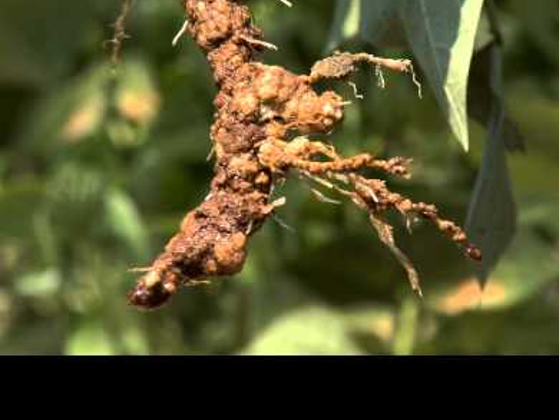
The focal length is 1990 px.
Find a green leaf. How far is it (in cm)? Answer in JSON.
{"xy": [492, 184], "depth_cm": 48.9}
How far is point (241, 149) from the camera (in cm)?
42.9
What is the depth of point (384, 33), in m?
0.499
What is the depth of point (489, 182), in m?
0.488
